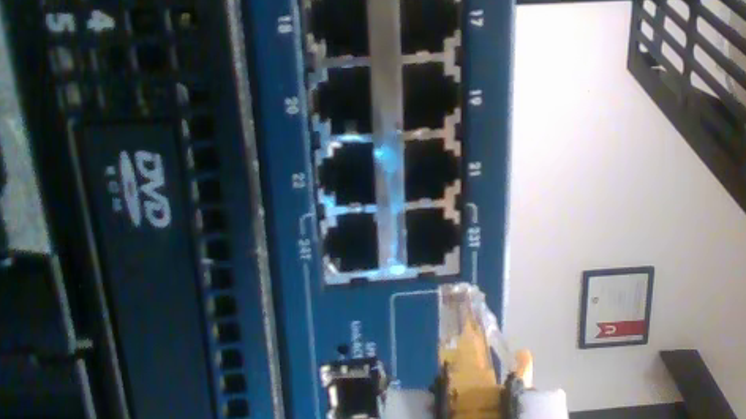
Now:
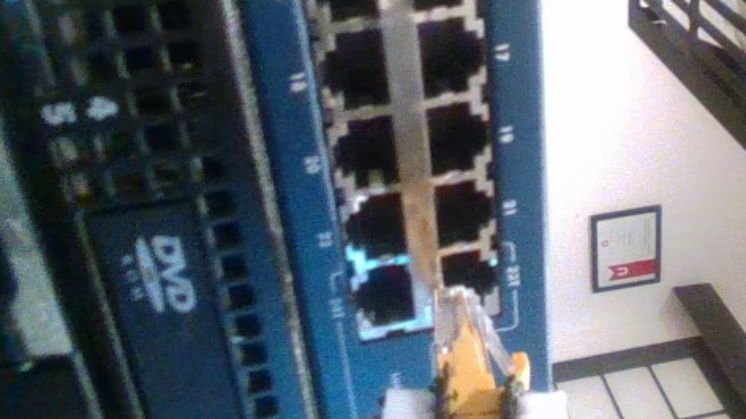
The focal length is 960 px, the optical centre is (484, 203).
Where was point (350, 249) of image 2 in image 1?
[321, 192]
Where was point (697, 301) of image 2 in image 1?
[683, 366]
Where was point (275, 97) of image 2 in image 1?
[262, 36]
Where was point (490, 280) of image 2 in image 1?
[452, 239]
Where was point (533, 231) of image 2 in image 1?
[495, 195]
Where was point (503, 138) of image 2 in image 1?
[472, 100]
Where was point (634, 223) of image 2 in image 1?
[626, 283]
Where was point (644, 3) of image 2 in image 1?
[643, 48]
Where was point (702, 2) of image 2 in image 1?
[697, 46]
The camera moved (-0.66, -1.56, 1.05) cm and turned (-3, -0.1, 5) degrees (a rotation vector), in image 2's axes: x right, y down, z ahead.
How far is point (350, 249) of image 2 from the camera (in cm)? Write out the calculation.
Same point in image 1: (321, 192)
Lens distortion: small
With the camera's turn undone = (321, 192) rotated by (3, 0.1, -5) degrees = (320, 156)
Parallax in y = 156 - 249 = -93 px
Pixels from centre = 156 - 203 = -47 px
Depth = (focal length * move down - pixels from centre * move ahead) / parallax = (960 * (-1.56) - (-47) * 1.05) / (-93) = (-1497.6 - (-49.35)) / (-93) = -1448.25 / (-93) = 15.6 cm
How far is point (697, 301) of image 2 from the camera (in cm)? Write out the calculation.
Same point in image 1: (683, 366)
Lens distortion: small
With the camera's turn undone = (683, 366) rotated by (3, 0.1, -5) degrees = (695, 297)
Parallax in y = 297 - 301 = -4 px, too small to triangulate
Depth ≈ 470.1 cm
